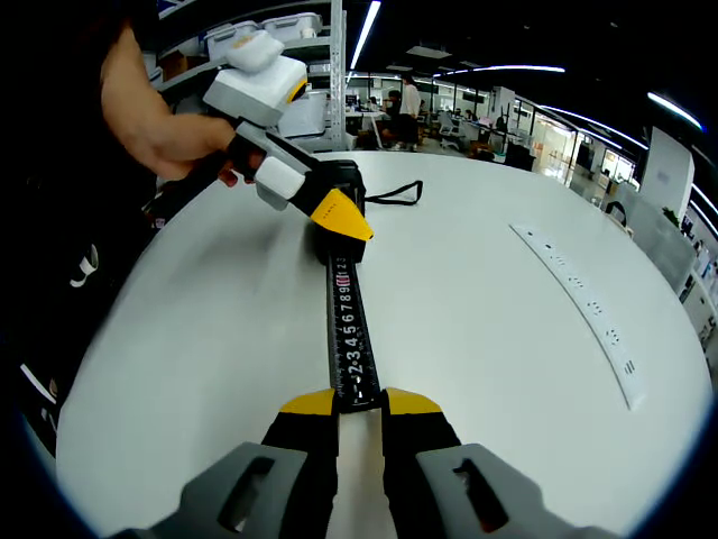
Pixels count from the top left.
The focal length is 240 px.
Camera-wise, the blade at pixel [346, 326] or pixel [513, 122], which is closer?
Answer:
the blade at pixel [346, 326]
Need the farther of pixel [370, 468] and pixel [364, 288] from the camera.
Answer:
pixel [364, 288]
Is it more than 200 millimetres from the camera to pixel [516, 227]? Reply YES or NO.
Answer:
YES
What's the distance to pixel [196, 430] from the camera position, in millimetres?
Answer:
98 millimetres
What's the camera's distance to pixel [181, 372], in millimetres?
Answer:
127 millimetres
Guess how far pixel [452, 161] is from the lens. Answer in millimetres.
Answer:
574 millimetres
